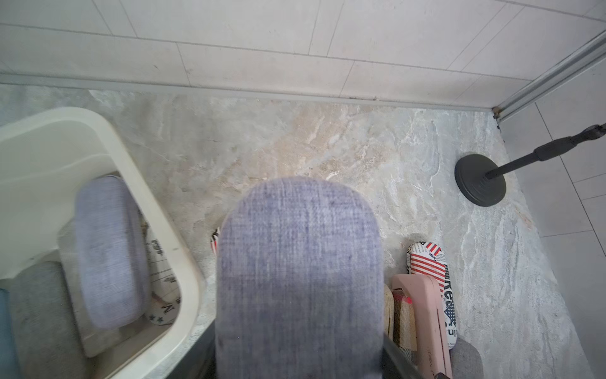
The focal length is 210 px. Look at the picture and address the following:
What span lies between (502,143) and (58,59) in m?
0.94

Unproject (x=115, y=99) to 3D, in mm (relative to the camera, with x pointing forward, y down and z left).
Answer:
(383, -170, 323)

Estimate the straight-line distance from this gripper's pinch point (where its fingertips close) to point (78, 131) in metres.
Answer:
0.26

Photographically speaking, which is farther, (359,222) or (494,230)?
(494,230)

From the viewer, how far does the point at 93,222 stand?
23.1cm

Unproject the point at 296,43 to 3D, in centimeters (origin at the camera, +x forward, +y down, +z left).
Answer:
(38.6, -26.5, -0.4)

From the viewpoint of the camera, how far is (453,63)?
1.403ft

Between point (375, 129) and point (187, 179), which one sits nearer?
point (187, 179)

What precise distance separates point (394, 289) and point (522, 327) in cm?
27.1

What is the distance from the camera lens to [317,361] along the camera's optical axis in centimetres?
6.2

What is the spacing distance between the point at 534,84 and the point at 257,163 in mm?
625

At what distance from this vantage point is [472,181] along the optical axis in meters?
0.45

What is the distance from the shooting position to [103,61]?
1.267 feet

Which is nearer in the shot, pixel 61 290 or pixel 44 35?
pixel 61 290

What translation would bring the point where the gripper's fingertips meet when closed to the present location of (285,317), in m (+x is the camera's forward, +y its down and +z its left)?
(-0.033, -0.018, 0.003)

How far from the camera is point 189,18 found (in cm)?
33.6

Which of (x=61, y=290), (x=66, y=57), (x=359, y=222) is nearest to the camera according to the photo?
(x=359, y=222)

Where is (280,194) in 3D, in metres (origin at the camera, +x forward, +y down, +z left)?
(0.068, -0.001, 0.005)

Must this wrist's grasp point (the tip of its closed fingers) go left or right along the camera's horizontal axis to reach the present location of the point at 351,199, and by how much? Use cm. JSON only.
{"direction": "right", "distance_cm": 1.9}

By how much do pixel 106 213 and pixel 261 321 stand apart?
26.2cm

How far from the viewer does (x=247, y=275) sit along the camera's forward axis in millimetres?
62

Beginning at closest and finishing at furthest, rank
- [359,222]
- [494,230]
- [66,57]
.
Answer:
[359,222] → [66,57] → [494,230]

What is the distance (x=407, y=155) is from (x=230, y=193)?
0.38 metres

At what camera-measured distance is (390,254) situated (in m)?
0.39

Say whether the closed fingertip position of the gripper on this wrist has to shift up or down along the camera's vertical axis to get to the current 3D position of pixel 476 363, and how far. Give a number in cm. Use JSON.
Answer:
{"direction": "down", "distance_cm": 19.7}

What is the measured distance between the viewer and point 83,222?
232 mm

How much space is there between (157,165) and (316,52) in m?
0.35
